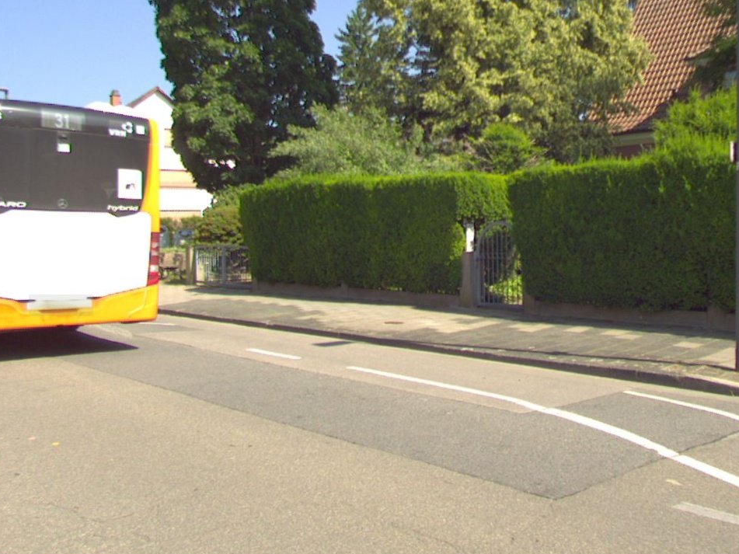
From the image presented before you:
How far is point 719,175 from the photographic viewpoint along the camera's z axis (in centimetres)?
976

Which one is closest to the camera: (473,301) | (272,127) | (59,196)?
(59,196)

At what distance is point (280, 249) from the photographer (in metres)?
17.5

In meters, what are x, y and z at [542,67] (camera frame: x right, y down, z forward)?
(4.58, -5.38, 19.90)

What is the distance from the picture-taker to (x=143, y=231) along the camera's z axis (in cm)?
973

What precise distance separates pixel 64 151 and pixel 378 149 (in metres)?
9.36

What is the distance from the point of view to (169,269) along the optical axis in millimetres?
10045

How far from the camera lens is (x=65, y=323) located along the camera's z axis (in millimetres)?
9239

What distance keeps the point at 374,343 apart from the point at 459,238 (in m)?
3.43

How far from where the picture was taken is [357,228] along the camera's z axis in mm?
15460

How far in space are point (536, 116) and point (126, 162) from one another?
47.7 ft

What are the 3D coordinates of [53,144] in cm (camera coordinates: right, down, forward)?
(-355, -147, 906)

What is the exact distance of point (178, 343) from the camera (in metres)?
11.2

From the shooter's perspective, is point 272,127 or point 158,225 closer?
point 158,225

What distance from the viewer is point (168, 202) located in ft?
32.6

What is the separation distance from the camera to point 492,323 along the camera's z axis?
38.0ft

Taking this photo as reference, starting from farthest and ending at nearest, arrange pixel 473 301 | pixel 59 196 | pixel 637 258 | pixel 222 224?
pixel 222 224, pixel 473 301, pixel 637 258, pixel 59 196

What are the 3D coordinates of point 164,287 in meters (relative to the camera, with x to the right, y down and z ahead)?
(-2.52, 0.11, 9.97)

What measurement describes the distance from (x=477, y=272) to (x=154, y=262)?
5.95 metres

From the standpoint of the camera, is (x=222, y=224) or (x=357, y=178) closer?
(x=357, y=178)

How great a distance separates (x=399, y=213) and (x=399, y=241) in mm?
515

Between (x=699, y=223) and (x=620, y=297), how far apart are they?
1716 millimetres

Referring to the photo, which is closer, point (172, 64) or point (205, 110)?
point (205, 110)
